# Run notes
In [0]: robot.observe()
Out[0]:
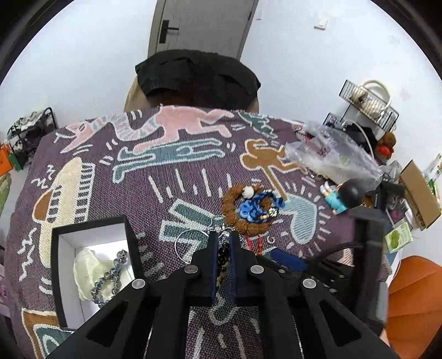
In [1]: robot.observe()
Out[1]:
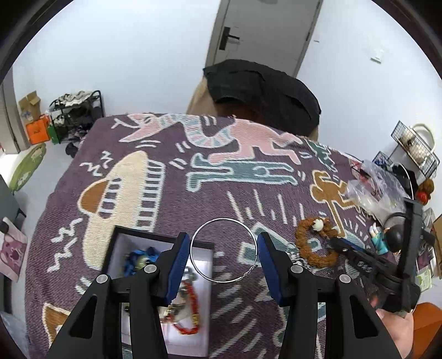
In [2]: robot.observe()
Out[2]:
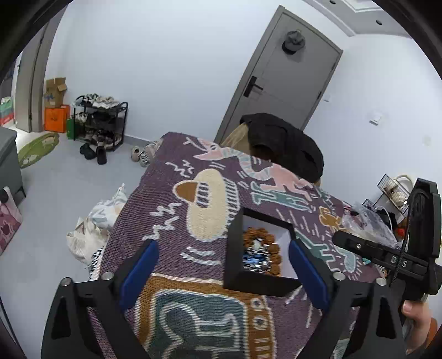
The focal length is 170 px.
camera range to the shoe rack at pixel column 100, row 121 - 1.283m
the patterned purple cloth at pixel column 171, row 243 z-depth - 0.233m
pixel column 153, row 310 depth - 0.146m
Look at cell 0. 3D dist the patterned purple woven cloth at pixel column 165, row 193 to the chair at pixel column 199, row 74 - 0.501m
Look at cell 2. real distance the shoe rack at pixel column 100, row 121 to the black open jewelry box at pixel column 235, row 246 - 1.824m
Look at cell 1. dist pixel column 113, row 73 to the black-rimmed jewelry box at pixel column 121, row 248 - 1.721m
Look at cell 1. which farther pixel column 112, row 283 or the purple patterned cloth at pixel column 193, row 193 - The purple patterned cloth at pixel column 193, row 193
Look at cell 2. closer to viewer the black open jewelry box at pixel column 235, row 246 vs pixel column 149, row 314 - Pixel column 149, row 314
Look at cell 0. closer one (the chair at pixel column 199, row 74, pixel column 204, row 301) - Pixel column 204, row 301
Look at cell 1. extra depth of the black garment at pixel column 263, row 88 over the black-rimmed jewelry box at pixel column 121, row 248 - 0.375m
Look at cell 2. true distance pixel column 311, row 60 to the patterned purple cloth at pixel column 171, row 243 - 2.030m
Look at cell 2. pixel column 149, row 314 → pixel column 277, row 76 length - 1.885m
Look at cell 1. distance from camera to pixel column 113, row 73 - 1.039m
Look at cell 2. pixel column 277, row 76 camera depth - 1.361m
